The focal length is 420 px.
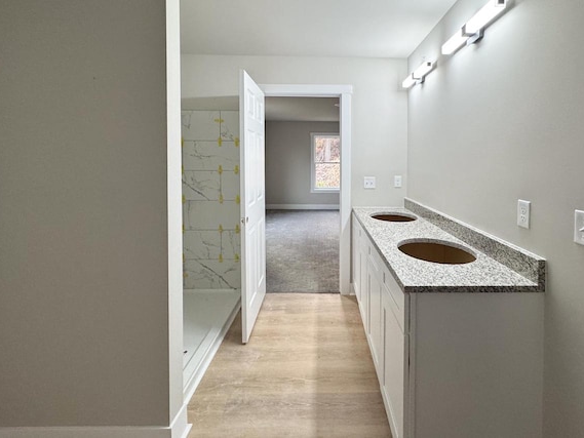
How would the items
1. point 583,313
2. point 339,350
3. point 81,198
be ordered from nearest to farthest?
1. point 583,313
2. point 81,198
3. point 339,350

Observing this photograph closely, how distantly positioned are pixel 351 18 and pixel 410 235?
61.2 inches

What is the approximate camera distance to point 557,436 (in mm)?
1532

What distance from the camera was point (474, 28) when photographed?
7.15ft

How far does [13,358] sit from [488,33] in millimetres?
2720

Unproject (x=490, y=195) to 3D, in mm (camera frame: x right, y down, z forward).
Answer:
(1017, -121, 2182)

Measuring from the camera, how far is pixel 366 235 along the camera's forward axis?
285cm

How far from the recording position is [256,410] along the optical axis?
215 cm

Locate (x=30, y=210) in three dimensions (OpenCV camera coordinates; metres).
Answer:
(-1.11, -0.03, 1.80)

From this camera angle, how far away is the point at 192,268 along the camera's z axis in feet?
14.0

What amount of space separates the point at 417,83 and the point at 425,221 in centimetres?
118

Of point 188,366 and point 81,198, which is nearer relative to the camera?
point 81,198

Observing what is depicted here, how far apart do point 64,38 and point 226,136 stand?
2.37 m

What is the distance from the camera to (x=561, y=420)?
151 centimetres

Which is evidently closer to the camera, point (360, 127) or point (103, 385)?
point (103, 385)

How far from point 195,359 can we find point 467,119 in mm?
2207

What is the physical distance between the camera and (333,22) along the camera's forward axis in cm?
299

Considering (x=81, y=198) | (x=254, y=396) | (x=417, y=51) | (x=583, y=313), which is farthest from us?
(x=417, y=51)

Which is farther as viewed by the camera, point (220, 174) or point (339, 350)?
point (220, 174)

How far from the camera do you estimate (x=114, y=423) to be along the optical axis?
1.85m

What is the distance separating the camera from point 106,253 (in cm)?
181

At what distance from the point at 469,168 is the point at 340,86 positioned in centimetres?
181

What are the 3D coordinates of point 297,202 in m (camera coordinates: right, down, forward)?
(0.14, -0.44, 11.49)
